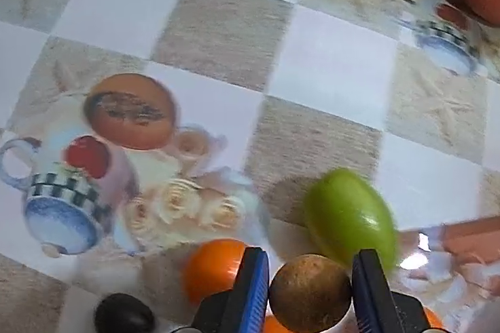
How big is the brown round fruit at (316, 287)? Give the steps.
True size ~ 2.5 cm
Edge pixels: (281, 323), (339, 265)
Apparent size = sqrt((339 - 281)**2 + (323 - 265)**2) = 82 px
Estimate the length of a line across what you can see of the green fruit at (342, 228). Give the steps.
True size ~ 3.5 cm
Edge pixels: (315, 242), (387, 206)
Apparent size = sqrt((387 - 315)**2 + (242 - 206)**2) = 80 px
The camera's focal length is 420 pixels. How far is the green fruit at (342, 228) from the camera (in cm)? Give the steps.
Depth = focal length * true size / apparent size = 420 * 3.5 / 80 = 18.4 cm
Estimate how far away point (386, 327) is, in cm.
7.9
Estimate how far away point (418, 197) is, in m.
0.217
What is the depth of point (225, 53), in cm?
21.8
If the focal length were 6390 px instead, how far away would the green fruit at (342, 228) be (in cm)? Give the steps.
Depth = focal length * true size / apparent size = 6390 * 3.5 / 80 = 279.6 cm
